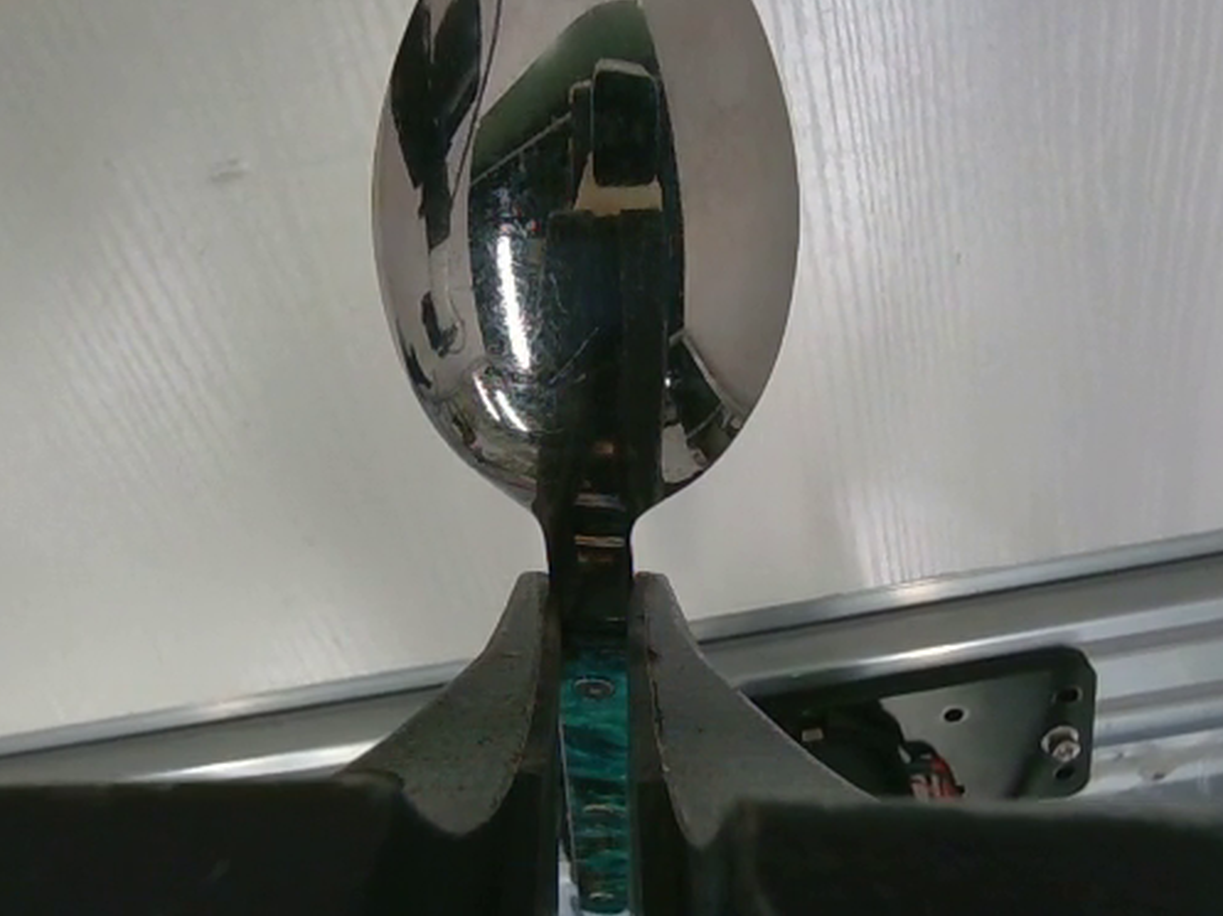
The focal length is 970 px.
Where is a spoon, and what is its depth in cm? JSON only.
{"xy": [589, 195], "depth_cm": 11.4}
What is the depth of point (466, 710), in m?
0.091
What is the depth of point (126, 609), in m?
0.315
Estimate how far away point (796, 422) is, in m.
0.286
